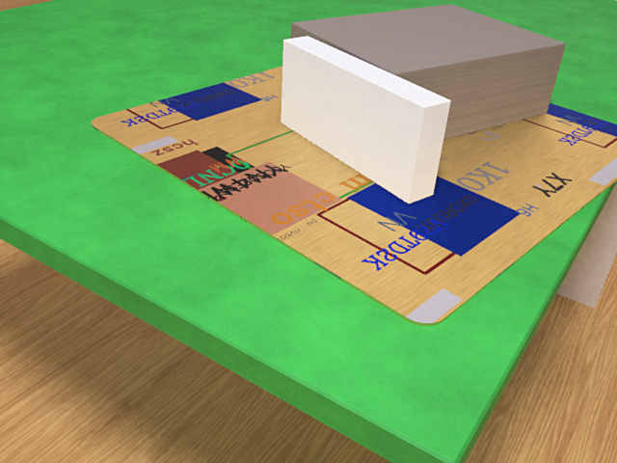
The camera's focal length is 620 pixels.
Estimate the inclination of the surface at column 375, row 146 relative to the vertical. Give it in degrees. 0
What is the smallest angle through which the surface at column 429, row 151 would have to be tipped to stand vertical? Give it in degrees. 0
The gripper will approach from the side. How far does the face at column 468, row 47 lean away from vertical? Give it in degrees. 90
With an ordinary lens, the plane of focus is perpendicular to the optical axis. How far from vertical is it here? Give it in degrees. 33
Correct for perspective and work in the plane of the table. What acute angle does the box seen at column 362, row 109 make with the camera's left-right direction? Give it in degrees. 54
